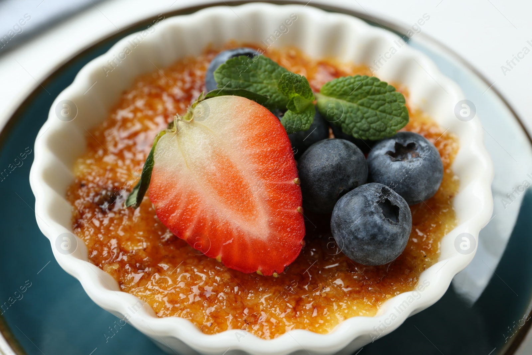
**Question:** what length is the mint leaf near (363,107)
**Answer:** The object referred to as the mint leaf near (363,107) is roughly 2.1 cm long.

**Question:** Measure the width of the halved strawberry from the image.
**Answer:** The span of the halved strawberry from edge to edge is 3.0 cm.

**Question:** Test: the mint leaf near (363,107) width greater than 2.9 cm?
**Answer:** nope

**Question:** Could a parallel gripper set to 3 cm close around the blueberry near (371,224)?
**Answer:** yep

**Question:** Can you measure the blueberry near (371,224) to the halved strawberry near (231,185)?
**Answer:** The real-world distance between the blueberry near (371,224) and the halved strawberry near (231,185) is approximately 2.9 cm.

